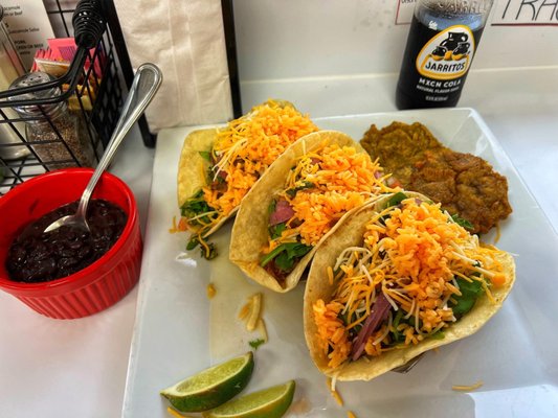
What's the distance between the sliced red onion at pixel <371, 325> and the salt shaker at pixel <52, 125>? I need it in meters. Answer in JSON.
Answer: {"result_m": 0.248}
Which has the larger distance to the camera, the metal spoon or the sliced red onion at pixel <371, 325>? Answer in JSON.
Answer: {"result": "metal spoon"}
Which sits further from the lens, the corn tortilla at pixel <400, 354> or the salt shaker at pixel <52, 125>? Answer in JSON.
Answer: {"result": "salt shaker"}
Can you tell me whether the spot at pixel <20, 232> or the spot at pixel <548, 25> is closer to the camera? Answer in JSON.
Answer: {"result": "spot at pixel <20, 232>"}
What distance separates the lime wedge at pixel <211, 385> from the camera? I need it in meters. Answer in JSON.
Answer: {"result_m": 0.366}
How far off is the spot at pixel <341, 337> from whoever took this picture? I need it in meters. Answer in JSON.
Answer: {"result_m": 0.376}
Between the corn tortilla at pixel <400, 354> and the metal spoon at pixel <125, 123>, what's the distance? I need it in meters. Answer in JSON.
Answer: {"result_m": 0.238}
